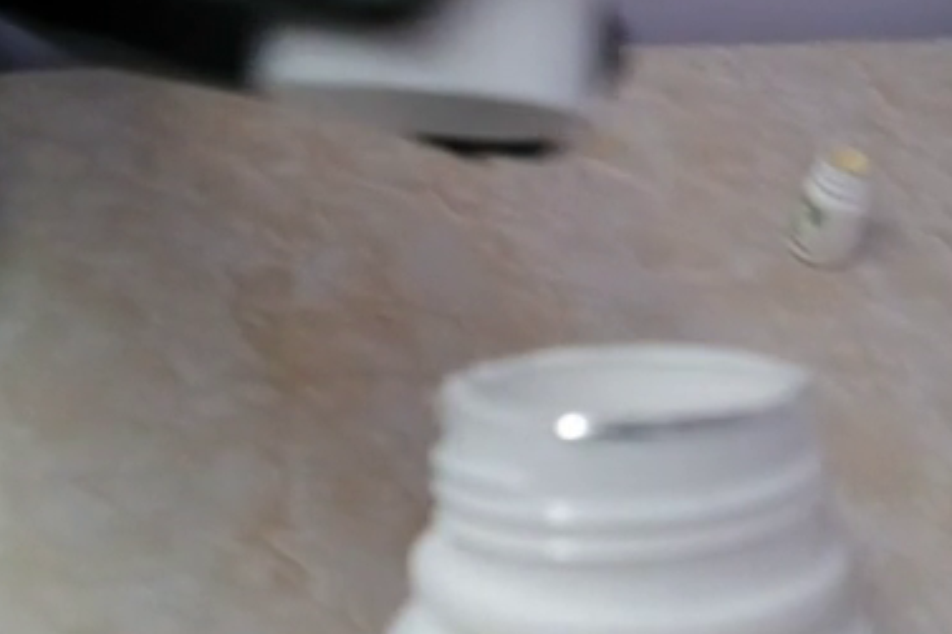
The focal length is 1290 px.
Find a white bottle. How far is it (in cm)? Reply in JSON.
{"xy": [632, 612], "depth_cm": 6.8}
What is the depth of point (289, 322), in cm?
48.2
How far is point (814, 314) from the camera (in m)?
0.54
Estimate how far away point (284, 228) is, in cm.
53.2
